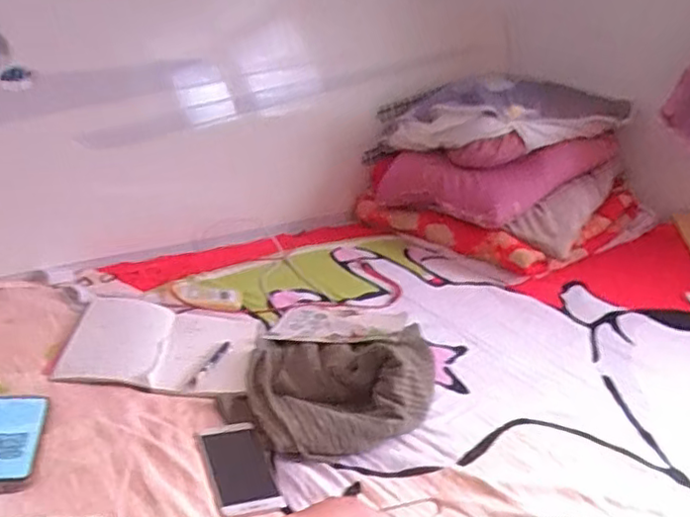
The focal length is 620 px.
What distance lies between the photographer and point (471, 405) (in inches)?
34.92

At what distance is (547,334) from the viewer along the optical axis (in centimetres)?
111.9

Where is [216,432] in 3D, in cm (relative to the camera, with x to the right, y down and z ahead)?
(-16.2, 21.9, 76.5)

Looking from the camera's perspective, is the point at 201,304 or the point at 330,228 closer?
the point at 201,304

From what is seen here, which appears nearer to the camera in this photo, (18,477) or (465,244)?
(18,477)

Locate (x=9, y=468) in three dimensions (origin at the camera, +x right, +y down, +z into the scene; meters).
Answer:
(-0.358, 0.224, 0.631)

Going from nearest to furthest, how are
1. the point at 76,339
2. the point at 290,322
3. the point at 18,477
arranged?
1. the point at 18,477
2. the point at 76,339
3. the point at 290,322

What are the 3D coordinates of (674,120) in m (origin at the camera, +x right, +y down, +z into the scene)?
(0.737, -0.312, 1.453)

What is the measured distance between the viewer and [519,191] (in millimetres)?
1402

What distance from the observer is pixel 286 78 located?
1.329 m

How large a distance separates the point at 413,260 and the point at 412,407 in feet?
1.901

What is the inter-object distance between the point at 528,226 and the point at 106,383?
908 mm

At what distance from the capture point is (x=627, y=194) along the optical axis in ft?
5.315

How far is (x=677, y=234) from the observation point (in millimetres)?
1577

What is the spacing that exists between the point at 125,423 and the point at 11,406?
13.8 centimetres

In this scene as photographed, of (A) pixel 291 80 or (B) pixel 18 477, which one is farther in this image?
(A) pixel 291 80

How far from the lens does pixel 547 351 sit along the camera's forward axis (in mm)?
1056

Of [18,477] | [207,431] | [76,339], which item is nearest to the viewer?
[18,477]

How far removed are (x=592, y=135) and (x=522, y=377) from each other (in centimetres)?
83.6

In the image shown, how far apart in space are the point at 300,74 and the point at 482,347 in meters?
0.703

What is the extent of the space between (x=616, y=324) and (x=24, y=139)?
1111mm

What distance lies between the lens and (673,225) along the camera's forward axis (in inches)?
63.13

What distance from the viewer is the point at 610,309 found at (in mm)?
1231
